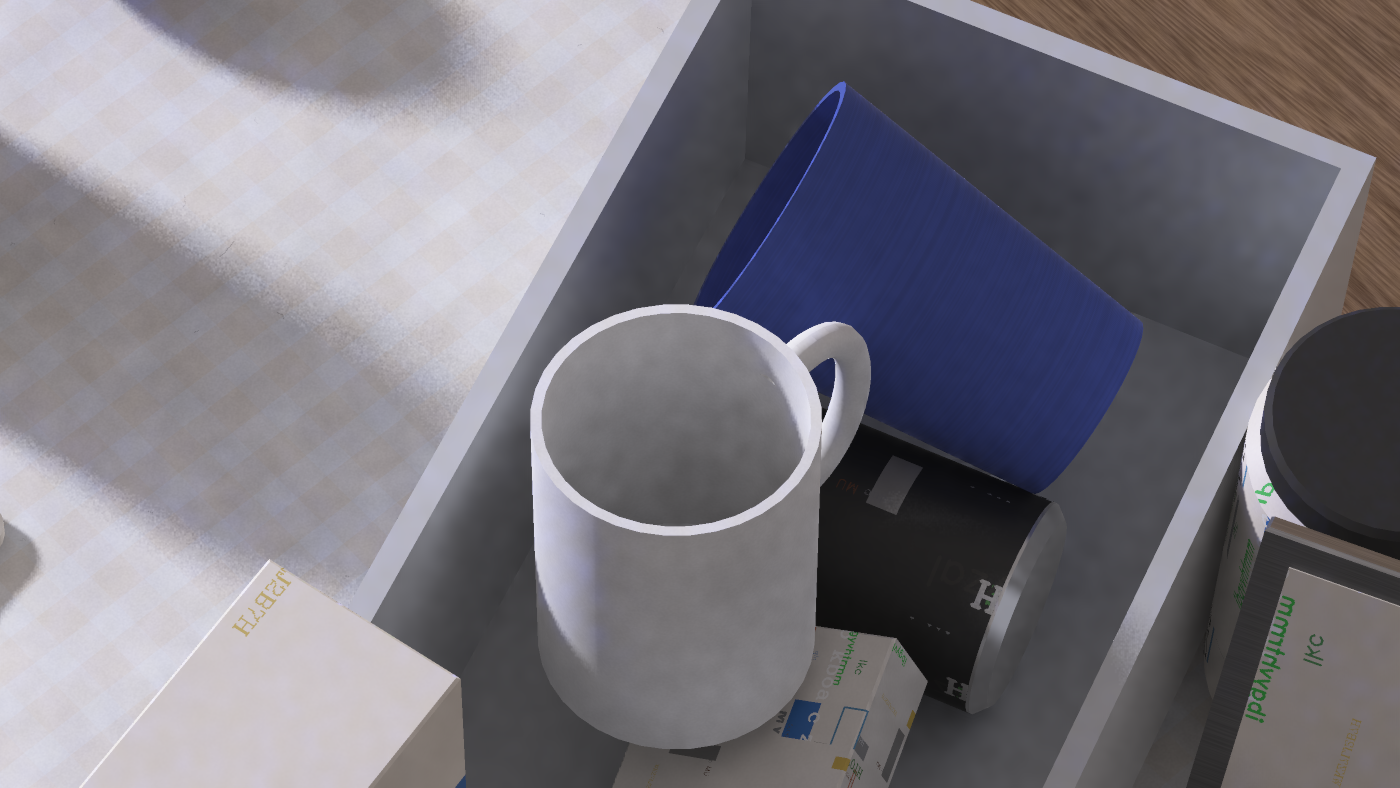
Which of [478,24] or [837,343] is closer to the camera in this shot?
[837,343]

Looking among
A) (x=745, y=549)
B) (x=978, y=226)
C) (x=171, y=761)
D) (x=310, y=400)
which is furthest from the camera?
(x=310, y=400)

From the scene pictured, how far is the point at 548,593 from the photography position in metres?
1.498

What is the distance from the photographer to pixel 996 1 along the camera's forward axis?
287.2 cm

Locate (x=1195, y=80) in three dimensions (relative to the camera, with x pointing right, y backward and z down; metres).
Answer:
(0.258, -2.849, -0.163)

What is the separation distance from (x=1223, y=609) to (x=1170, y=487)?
85 millimetres

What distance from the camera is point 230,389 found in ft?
5.436

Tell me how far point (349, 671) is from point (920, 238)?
1.012ft

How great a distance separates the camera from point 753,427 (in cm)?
151.6

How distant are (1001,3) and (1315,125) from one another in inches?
6.99

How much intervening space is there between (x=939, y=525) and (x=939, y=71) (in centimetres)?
14.3

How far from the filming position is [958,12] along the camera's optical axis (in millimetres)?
1586

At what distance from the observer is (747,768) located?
1.529 m

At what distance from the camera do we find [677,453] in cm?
153.7

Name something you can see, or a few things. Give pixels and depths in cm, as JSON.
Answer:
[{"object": "cup", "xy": [926, 295], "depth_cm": 153.5}]

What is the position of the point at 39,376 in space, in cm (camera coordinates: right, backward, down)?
(-20.0, -165.8, -0.5)

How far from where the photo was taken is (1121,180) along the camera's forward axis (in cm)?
161.5

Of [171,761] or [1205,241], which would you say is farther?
[1205,241]
